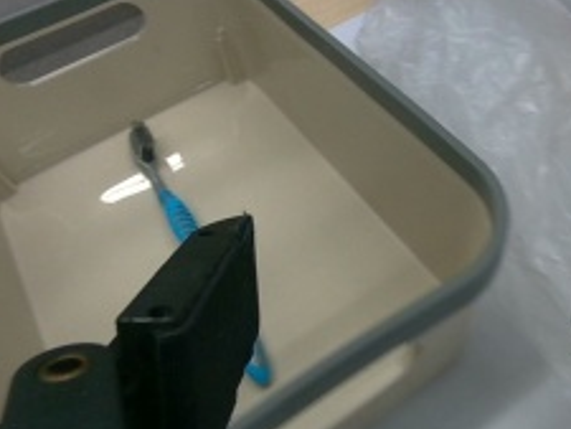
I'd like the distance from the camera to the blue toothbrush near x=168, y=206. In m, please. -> 0.308 m
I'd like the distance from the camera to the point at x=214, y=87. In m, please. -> 0.381 m
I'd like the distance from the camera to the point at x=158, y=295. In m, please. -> 0.076 m
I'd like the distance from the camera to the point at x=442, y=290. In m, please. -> 0.163 m
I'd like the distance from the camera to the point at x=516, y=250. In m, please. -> 0.262 m
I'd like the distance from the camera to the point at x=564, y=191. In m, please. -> 0.275 m
